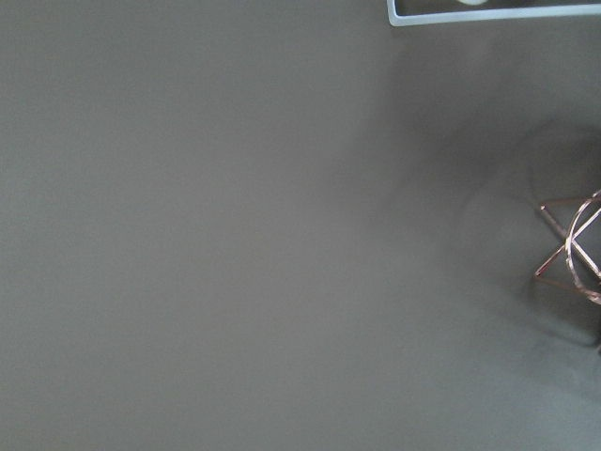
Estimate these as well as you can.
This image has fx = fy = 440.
How far is the point at x=221, y=381 from me, looking through this camera?

33 cm

Quick one: depth of the point at x=142, y=410?

32 cm

What's the camera's distance to the point at x=392, y=387?

34 cm

Could you work out the distance between the point at x=166, y=324 and the point at x=392, y=387?

18 cm

